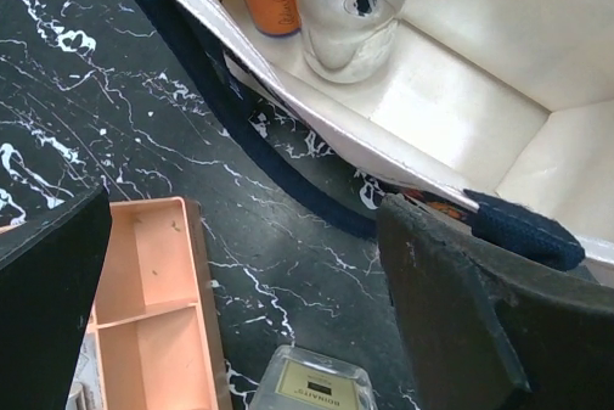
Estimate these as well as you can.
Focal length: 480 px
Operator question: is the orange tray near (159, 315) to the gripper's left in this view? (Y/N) Y
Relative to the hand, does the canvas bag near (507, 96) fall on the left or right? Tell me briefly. Should be right.
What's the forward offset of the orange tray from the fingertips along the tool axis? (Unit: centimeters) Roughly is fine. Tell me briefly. 6 cm.
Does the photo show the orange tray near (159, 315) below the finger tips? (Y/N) Y.
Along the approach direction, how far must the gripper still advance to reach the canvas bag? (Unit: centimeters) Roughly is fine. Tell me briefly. I'd say 20 cm.
